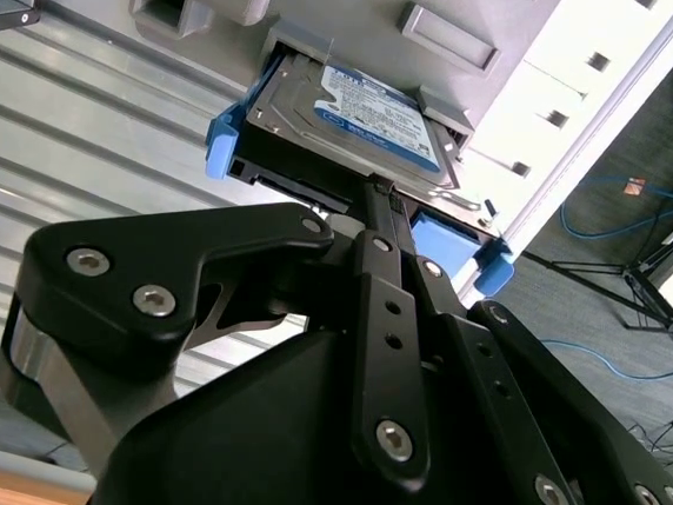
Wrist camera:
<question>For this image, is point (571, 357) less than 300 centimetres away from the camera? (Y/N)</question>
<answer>Y</answer>
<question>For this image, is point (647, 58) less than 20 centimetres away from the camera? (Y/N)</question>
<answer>N</answer>
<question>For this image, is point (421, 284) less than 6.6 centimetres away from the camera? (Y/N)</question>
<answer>N</answer>
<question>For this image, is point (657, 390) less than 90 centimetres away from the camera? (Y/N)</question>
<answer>N</answer>
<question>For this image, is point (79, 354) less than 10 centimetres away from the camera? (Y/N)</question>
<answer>Y</answer>
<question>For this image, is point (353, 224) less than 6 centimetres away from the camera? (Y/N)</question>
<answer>N</answer>
